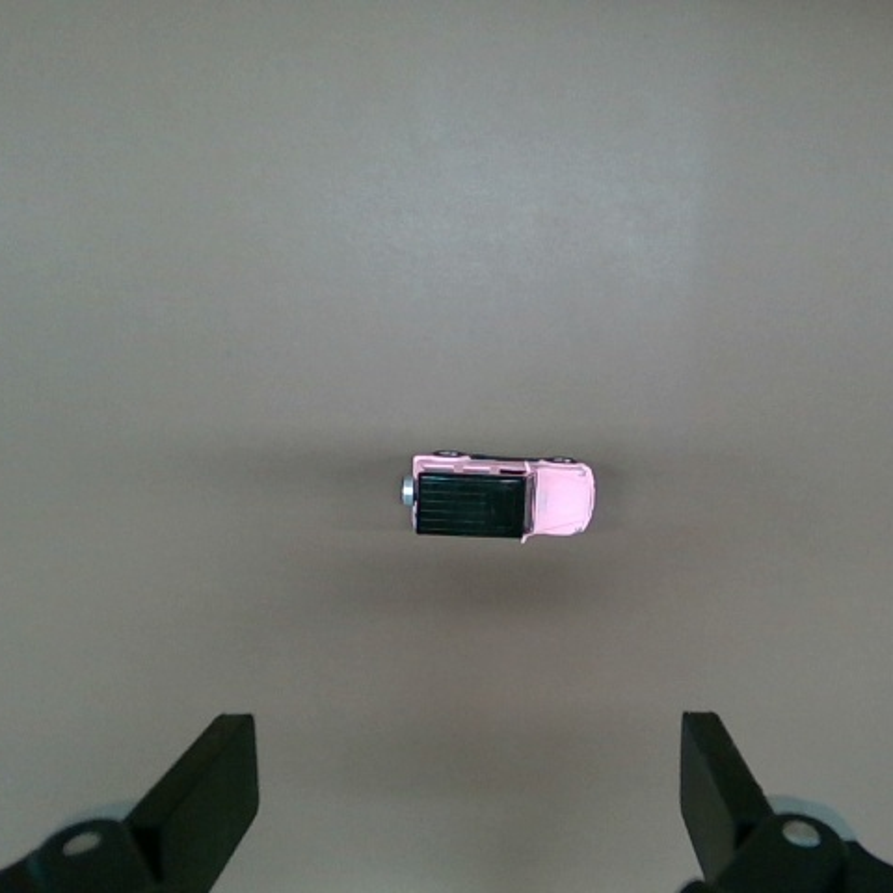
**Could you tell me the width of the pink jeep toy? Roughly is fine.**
Just about 0.05 metres.

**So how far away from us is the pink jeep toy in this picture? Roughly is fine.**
It's roughly 0.47 metres from the lens.

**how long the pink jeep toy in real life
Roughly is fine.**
It's about 0.13 metres long.

